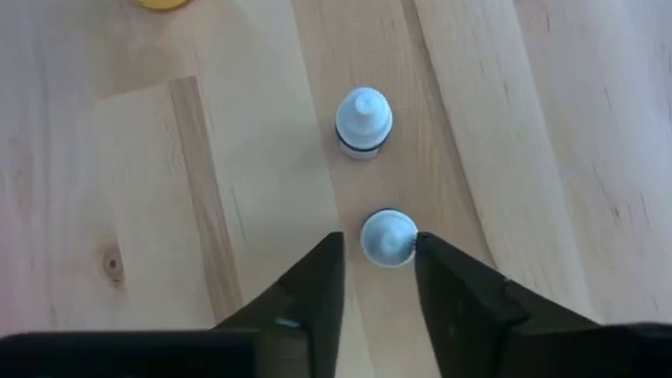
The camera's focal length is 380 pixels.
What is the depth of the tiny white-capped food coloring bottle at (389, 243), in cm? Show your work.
Real size: about 1.9 cm
Edge pixels: (389, 209), (389, 266)
Size in the image = 266 - 209 = 57 px
Depth = focal length * real size / size in the image = 380 * 1.9 / 57 = 12.7 cm
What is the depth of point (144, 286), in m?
0.152
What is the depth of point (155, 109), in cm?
15.5
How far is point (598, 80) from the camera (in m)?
0.153
